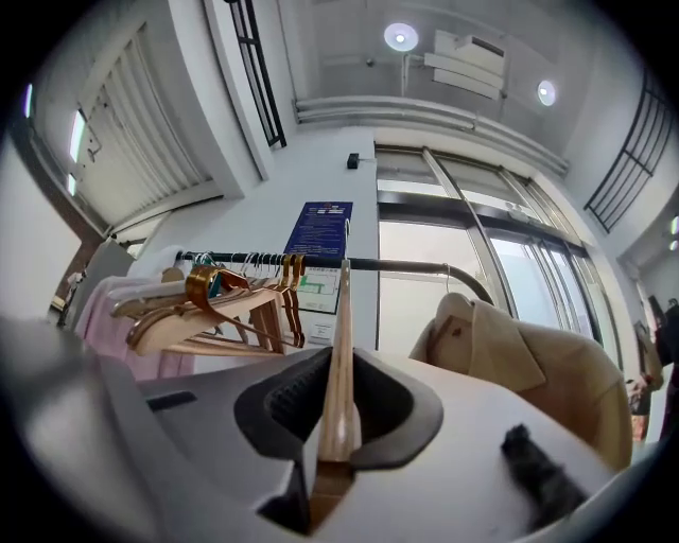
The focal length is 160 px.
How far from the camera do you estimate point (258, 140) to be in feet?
3.626

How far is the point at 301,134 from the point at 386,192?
218.4 centimetres

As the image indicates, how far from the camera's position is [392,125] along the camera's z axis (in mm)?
2231

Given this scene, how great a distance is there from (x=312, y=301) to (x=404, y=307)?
57.8cm

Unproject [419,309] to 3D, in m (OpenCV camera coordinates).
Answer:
(0.470, 0.229, 0.885)

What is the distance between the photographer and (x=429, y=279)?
994 millimetres

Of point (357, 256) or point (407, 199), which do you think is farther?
point (407, 199)

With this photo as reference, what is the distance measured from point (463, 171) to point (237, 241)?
3.422 metres

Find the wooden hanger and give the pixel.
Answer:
(342, 318)

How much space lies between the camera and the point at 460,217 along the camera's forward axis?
4.134 ft

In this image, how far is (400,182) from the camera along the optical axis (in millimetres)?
2018

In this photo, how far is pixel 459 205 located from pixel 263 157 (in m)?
1.914

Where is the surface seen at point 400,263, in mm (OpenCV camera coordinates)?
(120, -14, 310)

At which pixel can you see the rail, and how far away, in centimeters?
[424, 264], 30.5 centimeters

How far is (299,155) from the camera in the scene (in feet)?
5.241

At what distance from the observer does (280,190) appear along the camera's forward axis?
1158 mm

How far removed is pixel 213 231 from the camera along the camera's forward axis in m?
1.004

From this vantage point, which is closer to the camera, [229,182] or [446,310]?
[446,310]
